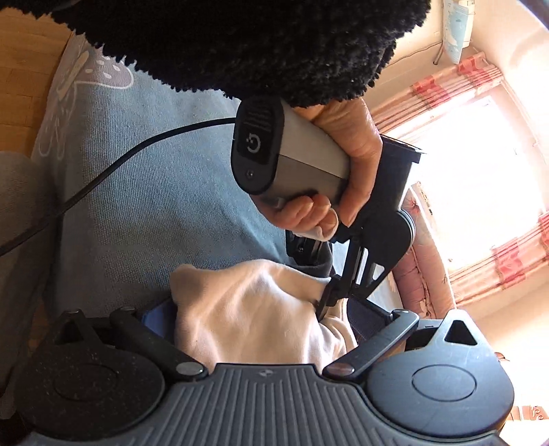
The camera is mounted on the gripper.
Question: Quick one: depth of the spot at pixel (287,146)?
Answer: It's about 0.107 m away.

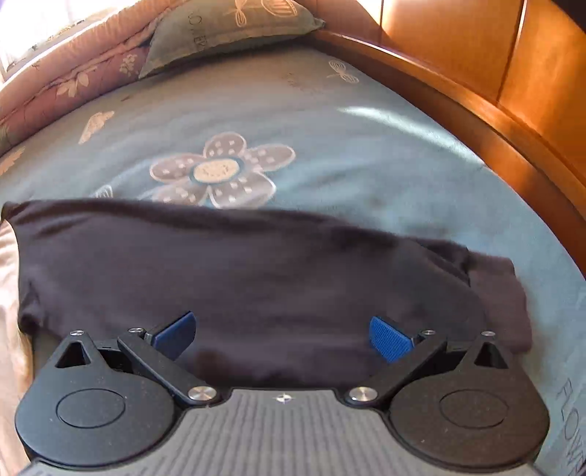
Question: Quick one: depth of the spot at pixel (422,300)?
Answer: It's about 0.148 m away.

